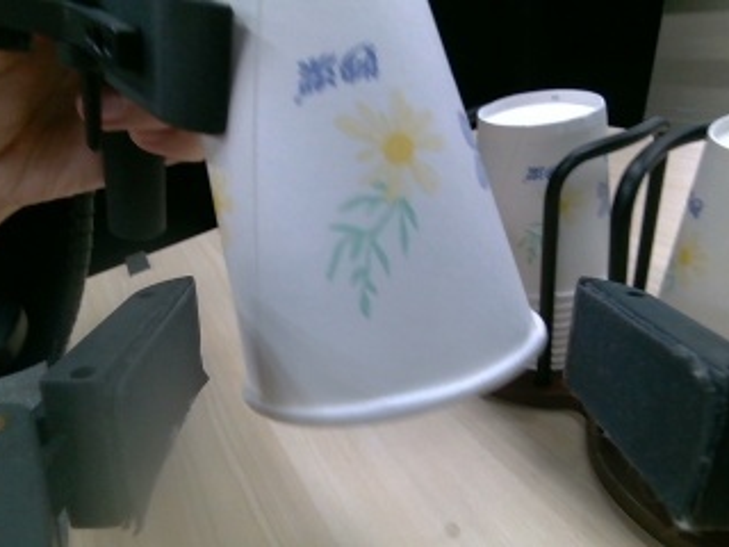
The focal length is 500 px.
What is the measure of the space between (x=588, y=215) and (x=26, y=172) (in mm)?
245

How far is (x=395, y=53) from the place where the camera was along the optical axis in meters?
0.074

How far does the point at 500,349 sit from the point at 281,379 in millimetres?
36

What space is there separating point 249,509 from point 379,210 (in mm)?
201

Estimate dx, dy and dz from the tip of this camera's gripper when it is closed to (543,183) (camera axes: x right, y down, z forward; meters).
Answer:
(0.071, -0.044, 0.097)

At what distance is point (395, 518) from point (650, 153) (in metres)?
0.172

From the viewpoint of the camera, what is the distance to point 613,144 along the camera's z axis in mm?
191

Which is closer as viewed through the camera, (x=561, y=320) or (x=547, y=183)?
(x=547, y=183)

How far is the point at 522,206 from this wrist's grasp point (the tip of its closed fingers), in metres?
0.129

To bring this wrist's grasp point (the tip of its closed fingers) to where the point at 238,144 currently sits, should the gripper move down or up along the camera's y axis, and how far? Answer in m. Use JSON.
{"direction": "up", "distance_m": 0.027}

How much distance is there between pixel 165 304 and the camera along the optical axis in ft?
0.326

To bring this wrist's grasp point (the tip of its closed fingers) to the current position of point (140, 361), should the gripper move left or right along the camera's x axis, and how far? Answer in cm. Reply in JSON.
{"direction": "left", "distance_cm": 4.2}

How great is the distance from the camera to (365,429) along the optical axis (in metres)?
0.257

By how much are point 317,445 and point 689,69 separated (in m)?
1.289

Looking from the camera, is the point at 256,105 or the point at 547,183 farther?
the point at 547,183

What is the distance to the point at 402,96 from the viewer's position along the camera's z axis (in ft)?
0.245

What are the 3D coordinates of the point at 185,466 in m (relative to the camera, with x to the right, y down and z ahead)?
(-0.094, 0.101, 0.255)

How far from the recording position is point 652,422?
0.092 metres

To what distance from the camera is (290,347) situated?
0.260 feet

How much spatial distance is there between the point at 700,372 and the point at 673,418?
1.1 centimetres

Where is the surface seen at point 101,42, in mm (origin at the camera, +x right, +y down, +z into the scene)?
(-45, -39, 82)

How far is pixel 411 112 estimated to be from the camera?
75mm

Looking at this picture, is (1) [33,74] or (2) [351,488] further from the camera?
(2) [351,488]

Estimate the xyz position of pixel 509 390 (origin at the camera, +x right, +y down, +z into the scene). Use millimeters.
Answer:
(72, 59, 253)

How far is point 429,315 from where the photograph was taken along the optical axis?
7.7 centimetres

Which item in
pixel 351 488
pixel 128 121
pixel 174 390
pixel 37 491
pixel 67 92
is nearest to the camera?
pixel 37 491

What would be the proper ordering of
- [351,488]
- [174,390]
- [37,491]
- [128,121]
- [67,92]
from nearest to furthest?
1. [37,491]
2. [174,390]
3. [128,121]
4. [67,92]
5. [351,488]
